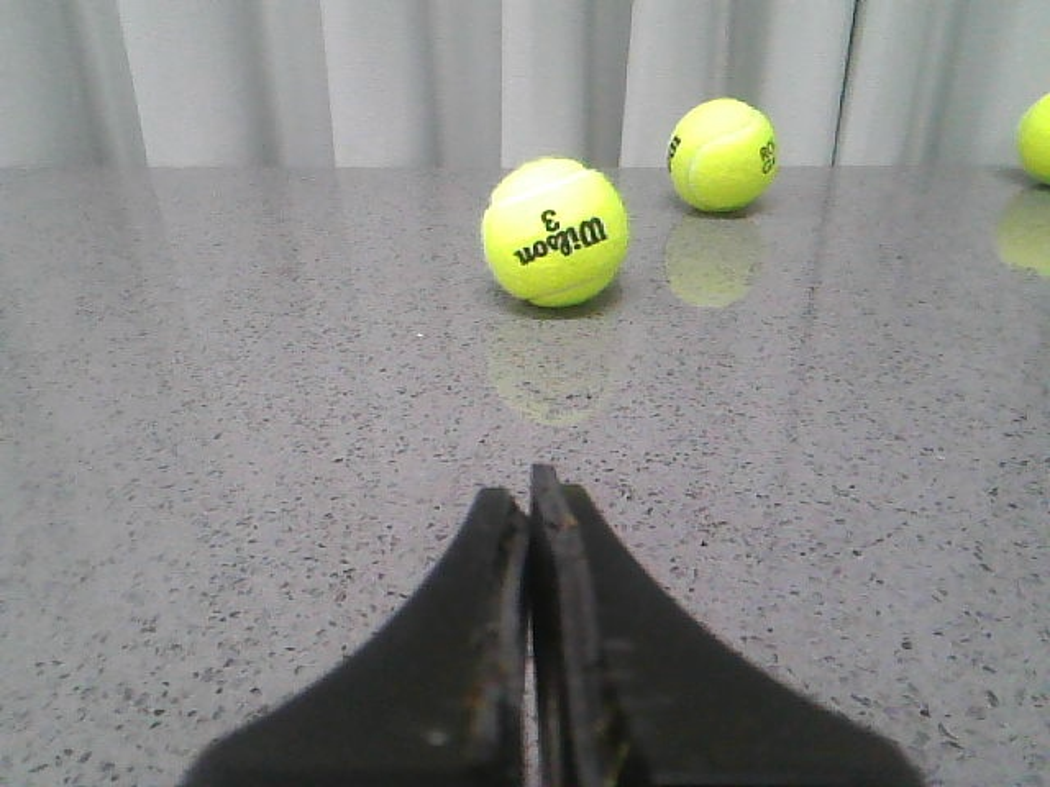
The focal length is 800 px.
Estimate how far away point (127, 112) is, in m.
0.673
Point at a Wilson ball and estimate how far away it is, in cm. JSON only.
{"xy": [555, 236], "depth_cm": 35.7}
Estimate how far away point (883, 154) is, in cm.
62.6
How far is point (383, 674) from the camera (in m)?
0.070
